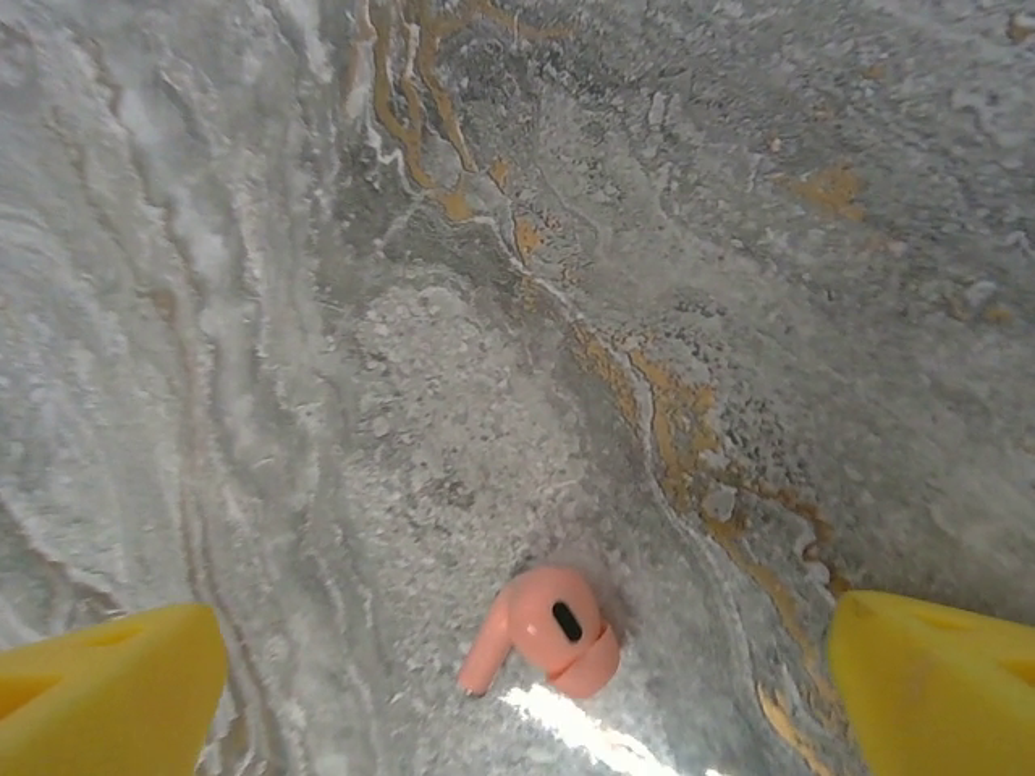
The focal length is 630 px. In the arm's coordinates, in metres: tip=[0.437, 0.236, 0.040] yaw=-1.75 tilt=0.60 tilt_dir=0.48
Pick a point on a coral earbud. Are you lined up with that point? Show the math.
Coral earbud: pixel (544, 615)
Where the gripper would land, going straight down: (539, 616)
Error right in the image ≈ 0.001 m
Error up in the image ≈ 0.000 m
Image right, in the arm's axes = (cos(yaw), sin(yaw)) = (cos(-1.75), sin(-1.75)) = (-0.178, -0.984)
Image up, in the arm's axes = (-sin(yaw), cos(yaw)) = (0.984, -0.178)
Move = error right · image right + error up · image up = 0.001 · (-0.178, -0.984) + 0.000 · (0.984, -0.178) = (0.000, -0.001) m
Target = tip + move = (0.437, 0.236) + (0.000, -0.001) = (0.437, 0.235) m
Distance to move = √(0.000² + (-0.001)²) = 0.001 m
Lined up (within 0.02 m)? 0.001 < 0.02, so yes
